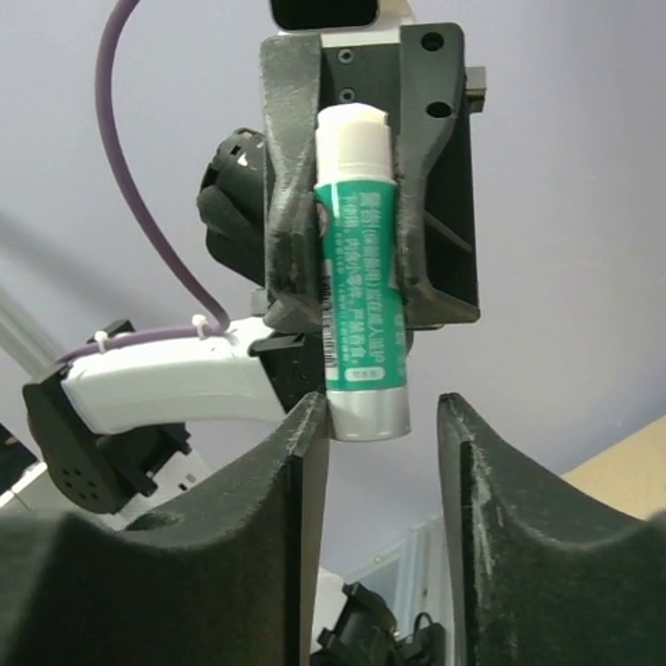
Estimate the green glue stick's real width, not how big it looks in the image. (Unit: cm) Just the number.
1.6
How far does the camera sit from the green glue stick? (Unit: cm) Just the number.
13.7
From the image, estimate how long the green glue stick really is. (Unit: cm) Just the number.
7.8
